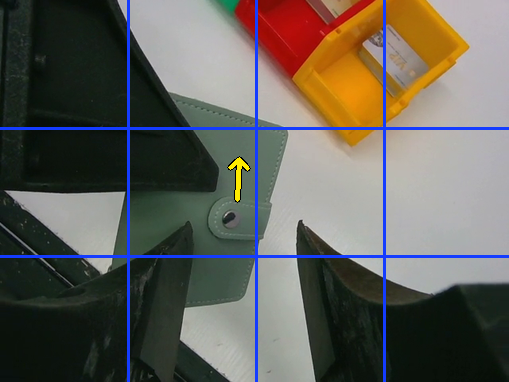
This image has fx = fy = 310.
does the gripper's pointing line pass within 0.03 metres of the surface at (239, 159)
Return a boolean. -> true
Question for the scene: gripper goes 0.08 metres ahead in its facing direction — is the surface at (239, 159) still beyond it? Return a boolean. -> false
